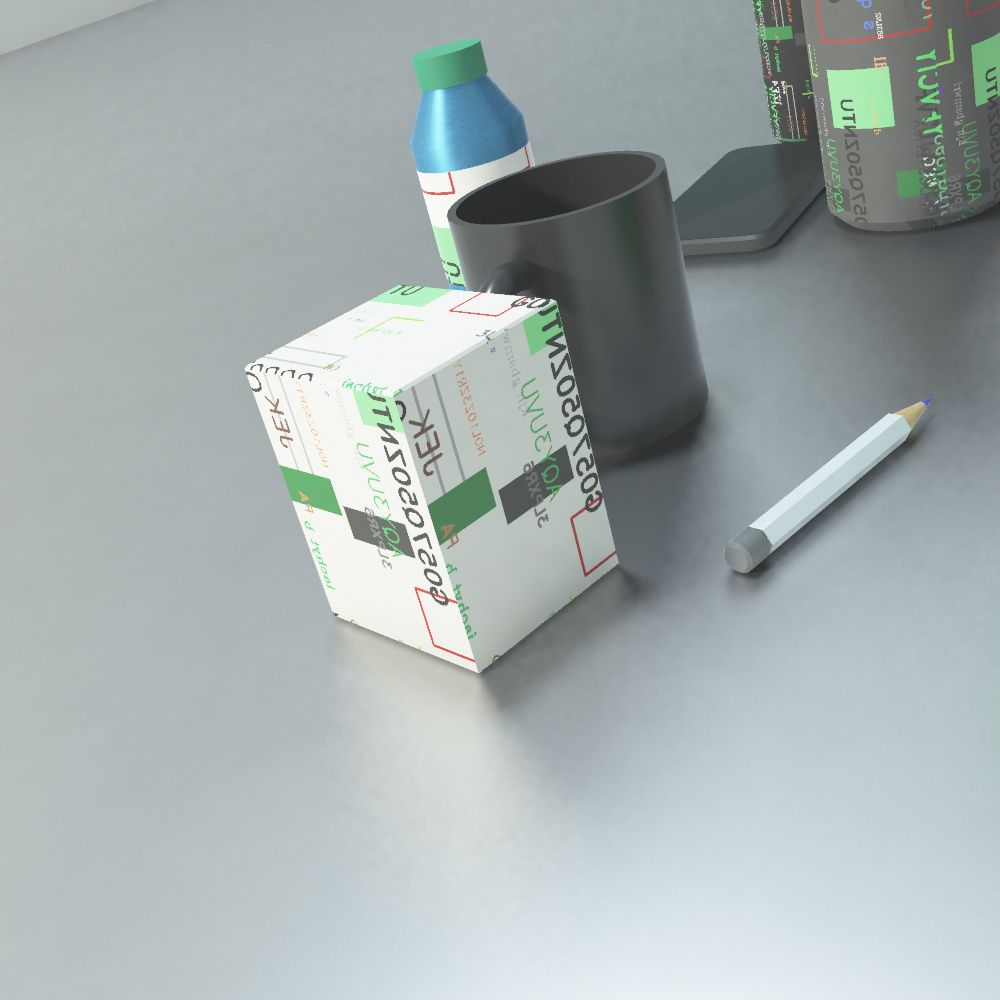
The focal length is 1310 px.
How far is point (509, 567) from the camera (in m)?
0.34
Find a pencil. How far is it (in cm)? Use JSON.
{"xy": [820, 489], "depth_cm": 36.4}
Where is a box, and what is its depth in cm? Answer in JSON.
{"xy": [440, 467], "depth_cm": 31.6}
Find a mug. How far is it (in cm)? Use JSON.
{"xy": [597, 284], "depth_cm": 40.5}
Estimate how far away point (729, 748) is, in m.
0.29
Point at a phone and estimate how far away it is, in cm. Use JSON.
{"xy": [749, 198], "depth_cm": 61.4}
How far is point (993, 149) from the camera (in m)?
0.53
